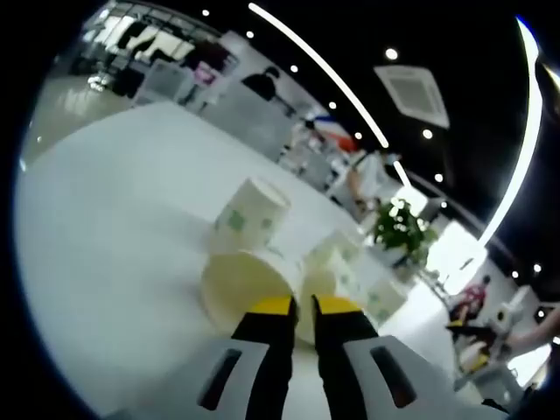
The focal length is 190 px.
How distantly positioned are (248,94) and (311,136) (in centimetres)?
418.1

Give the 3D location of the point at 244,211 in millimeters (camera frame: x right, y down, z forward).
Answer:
(-50, -4, 164)

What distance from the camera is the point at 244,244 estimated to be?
174mm

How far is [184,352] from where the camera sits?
79mm

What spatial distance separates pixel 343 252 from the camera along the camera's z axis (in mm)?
247

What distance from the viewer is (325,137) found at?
492.4cm

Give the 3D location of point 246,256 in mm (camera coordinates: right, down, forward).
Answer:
(-32, 25, 106)

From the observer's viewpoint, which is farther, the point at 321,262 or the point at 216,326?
the point at 321,262

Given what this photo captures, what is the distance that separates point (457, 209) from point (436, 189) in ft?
2.702

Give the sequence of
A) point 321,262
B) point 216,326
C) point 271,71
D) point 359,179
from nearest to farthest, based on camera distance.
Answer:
point 216,326, point 321,262, point 359,179, point 271,71

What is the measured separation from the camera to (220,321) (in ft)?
0.367

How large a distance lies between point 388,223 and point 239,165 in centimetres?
65.8

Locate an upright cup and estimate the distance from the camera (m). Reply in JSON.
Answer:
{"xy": [252, 213], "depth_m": 0.165}

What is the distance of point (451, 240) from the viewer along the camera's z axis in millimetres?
3742

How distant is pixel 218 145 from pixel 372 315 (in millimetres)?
593

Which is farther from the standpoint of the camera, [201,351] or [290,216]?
[290,216]

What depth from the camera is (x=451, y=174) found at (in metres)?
3.003

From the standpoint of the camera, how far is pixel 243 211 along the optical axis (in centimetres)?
16.4
